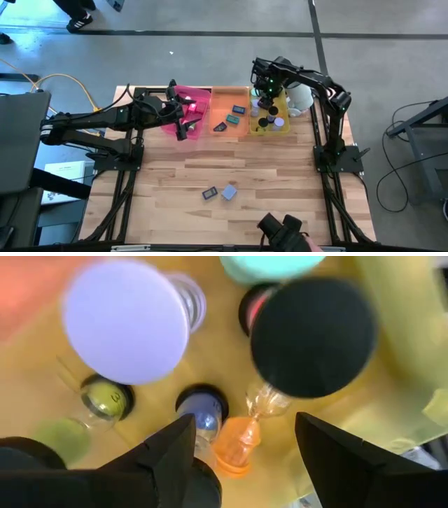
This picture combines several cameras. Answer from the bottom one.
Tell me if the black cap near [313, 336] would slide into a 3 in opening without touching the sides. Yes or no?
yes

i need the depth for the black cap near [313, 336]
It's 3.1 in away.

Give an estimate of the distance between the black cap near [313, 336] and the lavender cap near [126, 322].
My estimate is 2.5 in.

